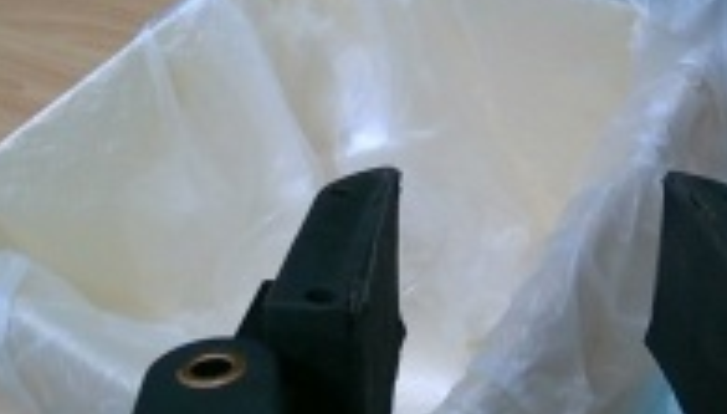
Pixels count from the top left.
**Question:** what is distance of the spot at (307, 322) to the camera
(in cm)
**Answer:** 7.3 cm.

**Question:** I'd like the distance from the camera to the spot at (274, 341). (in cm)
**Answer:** 7.4 cm.

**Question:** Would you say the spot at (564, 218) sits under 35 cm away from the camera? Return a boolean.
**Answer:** True

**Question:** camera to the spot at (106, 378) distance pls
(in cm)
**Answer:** 16.6 cm.

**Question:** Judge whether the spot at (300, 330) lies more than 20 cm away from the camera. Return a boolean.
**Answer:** False

